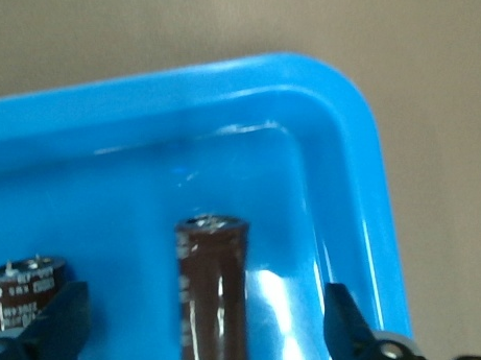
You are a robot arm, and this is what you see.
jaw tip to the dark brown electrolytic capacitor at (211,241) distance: 38 millimetres.
